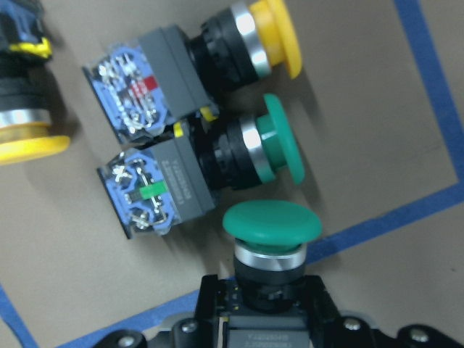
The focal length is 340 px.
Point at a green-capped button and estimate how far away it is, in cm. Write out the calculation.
Pixel: (279, 224)
Edges: (223, 218), (321, 228)
Size in pixels = sqrt((321 - 223)**2 + (228 - 218)**2) = 99 px
True size ~ 4.0 cm
Distance from the camera = focal length * true size / size in pixels = 340 * 4.0 / 99 = 13.7 cm
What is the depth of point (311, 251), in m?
0.167
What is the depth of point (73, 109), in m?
0.158
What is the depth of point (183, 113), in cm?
12.9
